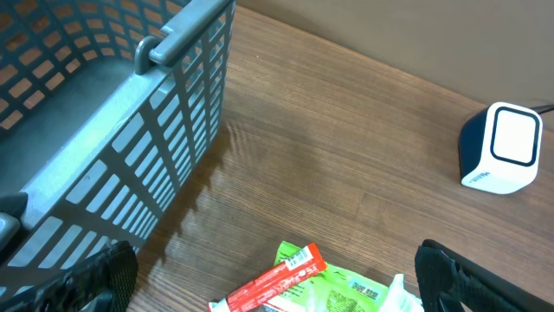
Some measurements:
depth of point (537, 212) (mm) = 460
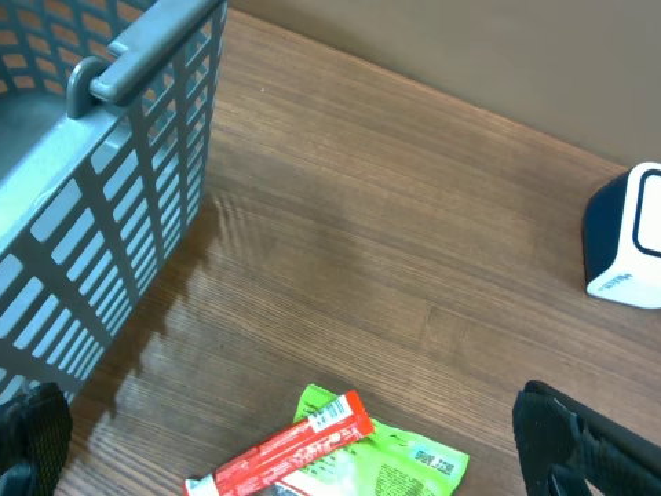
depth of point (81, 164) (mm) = 151
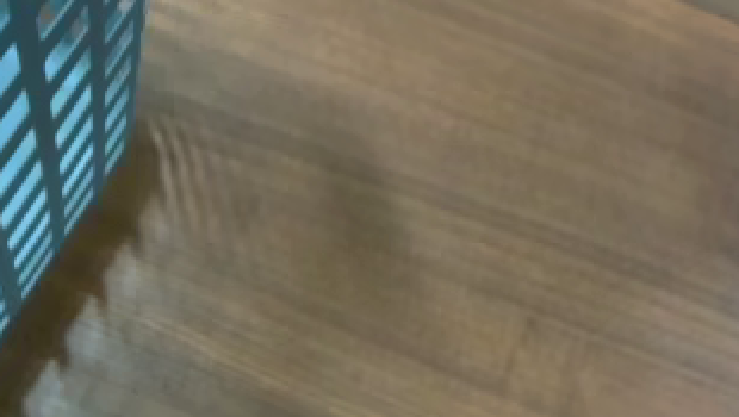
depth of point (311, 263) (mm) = 428
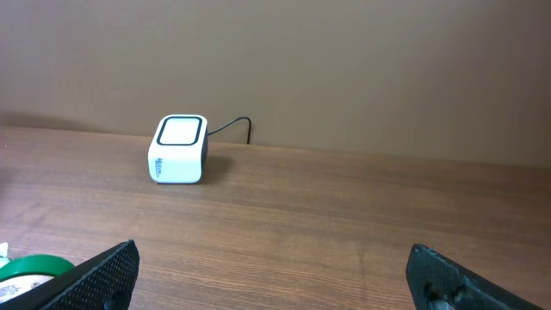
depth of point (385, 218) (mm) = 416
